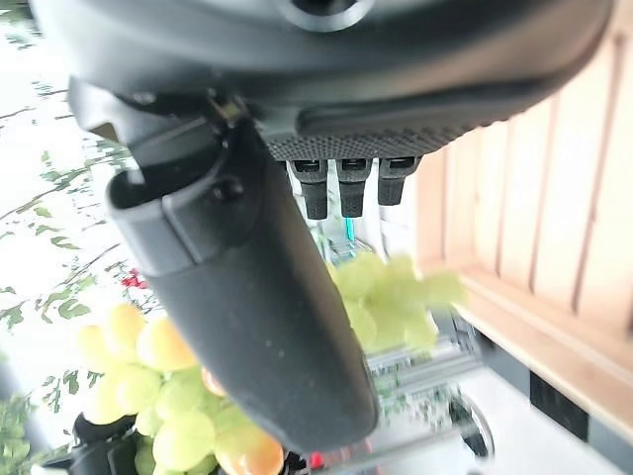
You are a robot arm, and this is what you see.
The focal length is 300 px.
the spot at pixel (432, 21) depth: 3.9cm
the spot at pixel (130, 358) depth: 13.9cm
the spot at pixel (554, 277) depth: 43.4cm
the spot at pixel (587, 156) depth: 35.9cm
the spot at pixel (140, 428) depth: 15.2cm
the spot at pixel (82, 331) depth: 14.8cm
